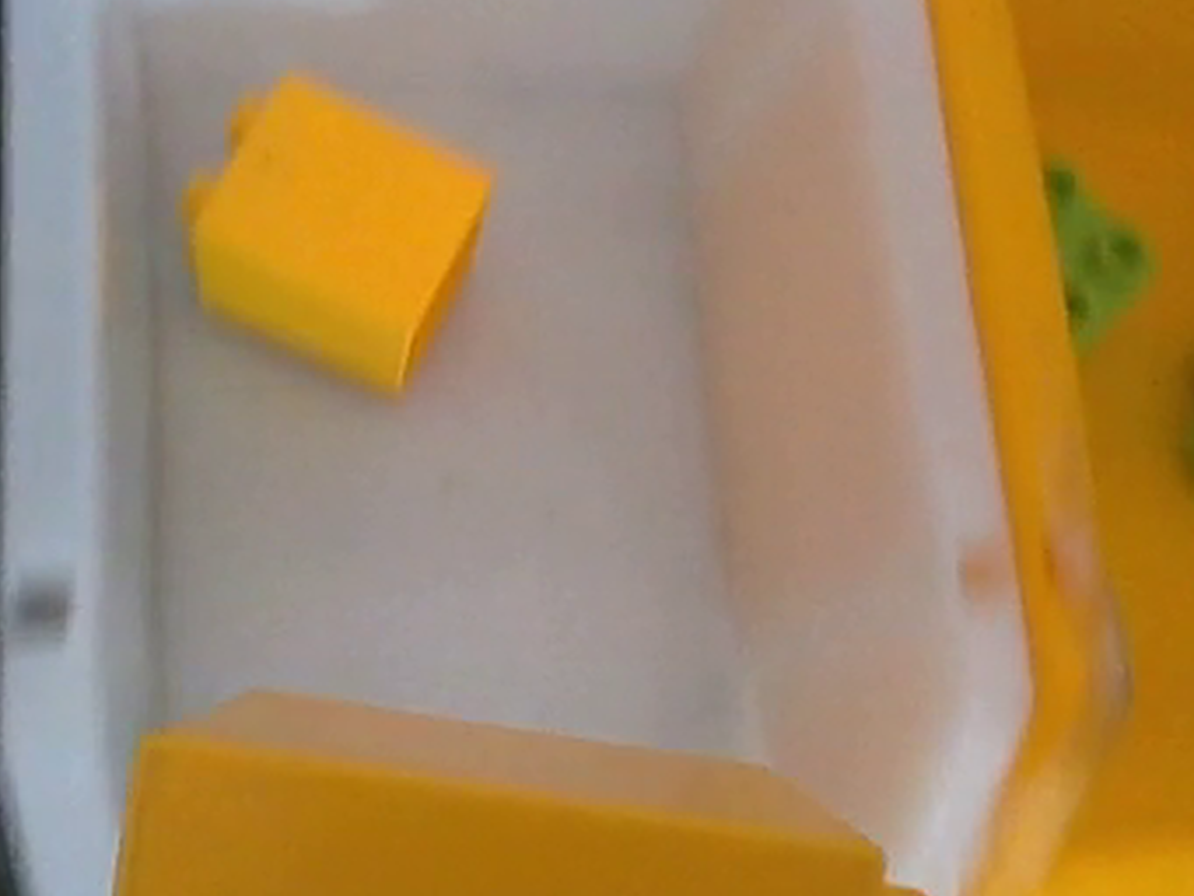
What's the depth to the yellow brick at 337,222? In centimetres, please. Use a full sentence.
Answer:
The range from the camera to the yellow brick at 337,222 is 21cm.
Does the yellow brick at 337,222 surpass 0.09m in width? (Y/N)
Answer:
N
